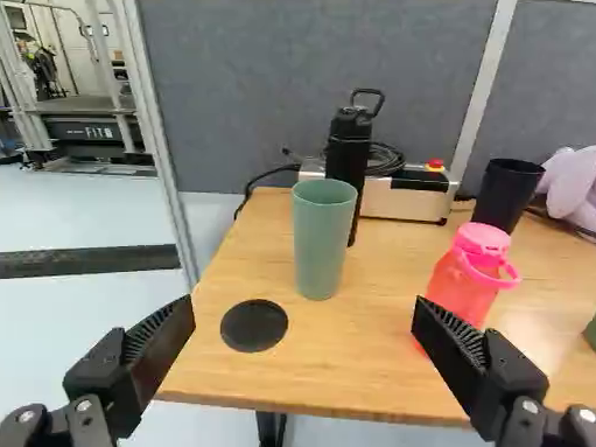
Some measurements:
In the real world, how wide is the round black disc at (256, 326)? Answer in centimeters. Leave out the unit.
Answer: 9.1
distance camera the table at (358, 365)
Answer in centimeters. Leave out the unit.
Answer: 33.9
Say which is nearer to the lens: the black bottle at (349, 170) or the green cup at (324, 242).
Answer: green cup
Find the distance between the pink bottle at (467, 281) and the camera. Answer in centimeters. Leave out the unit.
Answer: 27.7
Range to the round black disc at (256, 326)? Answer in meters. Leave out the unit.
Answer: 0.384
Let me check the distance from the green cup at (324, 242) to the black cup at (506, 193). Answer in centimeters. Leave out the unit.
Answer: 36.1
